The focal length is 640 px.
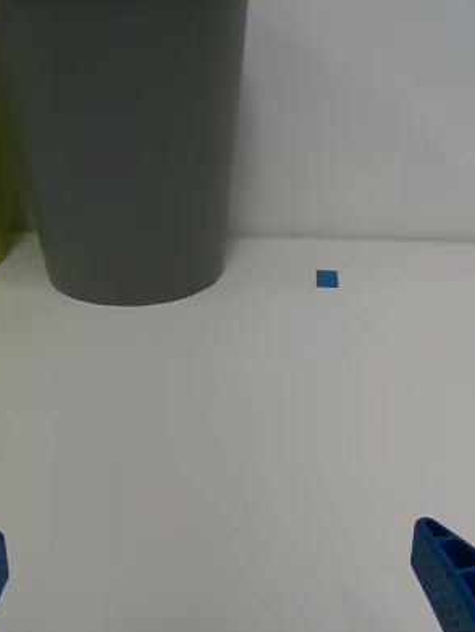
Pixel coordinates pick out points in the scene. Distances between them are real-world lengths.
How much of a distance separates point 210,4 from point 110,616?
36.8 cm

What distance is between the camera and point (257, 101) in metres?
0.597

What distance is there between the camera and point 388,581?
267 millimetres

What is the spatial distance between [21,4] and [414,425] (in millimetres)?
351

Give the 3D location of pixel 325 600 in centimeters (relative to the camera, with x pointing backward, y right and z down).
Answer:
(-25.7, 3.7, 11.8)

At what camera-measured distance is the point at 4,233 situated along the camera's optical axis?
0.599m

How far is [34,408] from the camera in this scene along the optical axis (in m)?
0.378

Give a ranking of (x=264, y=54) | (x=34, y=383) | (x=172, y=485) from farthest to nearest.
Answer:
(x=264, y=54) → (x=34, y=383) → (x=172, y=485)

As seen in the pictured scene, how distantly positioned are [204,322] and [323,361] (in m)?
0.101

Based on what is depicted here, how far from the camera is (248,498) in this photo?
31.1cm

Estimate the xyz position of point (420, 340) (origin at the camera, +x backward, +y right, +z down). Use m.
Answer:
(-0.466, 0.132, 0.018)

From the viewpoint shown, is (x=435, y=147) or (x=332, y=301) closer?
(x=332, y=301)

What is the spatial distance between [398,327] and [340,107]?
229mm

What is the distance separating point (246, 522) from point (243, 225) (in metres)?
0.409

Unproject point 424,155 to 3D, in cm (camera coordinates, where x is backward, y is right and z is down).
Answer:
(-61.7, 17.5, -14.9)

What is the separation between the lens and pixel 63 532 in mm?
286

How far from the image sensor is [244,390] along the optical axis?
15.75 inches

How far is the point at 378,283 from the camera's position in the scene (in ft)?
1.832

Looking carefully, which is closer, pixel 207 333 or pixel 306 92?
pixel 207 333

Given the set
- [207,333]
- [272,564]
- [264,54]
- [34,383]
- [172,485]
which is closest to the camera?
[272,564]

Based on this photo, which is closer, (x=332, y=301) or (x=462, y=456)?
(x=462, y=456)

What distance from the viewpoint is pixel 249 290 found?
540mm

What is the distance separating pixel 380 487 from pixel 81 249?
0.291 m
